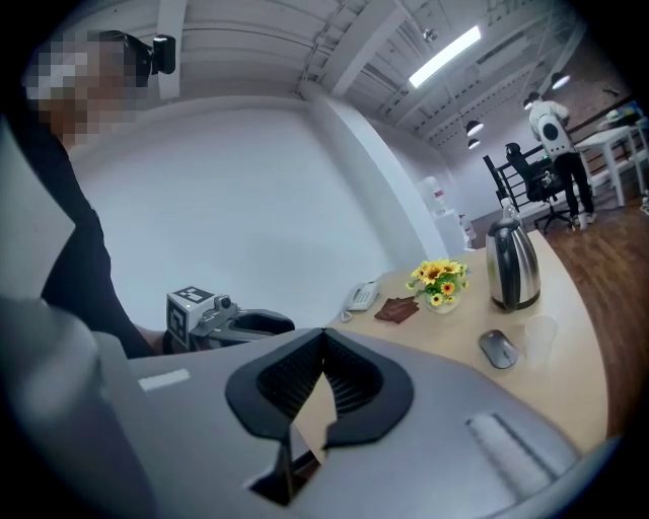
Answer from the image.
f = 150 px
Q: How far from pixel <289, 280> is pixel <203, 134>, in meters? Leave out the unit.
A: 1.245
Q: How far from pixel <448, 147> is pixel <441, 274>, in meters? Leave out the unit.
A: 6.264
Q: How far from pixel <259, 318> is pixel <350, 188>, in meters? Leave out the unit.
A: 1.299
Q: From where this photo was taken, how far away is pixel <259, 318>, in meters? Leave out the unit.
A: 0.230
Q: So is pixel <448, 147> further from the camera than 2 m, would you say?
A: yes
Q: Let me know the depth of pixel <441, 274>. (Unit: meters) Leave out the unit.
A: 0.387
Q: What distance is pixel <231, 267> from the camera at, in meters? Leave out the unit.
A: 0.709
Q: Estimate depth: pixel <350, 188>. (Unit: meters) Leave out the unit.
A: 1.272
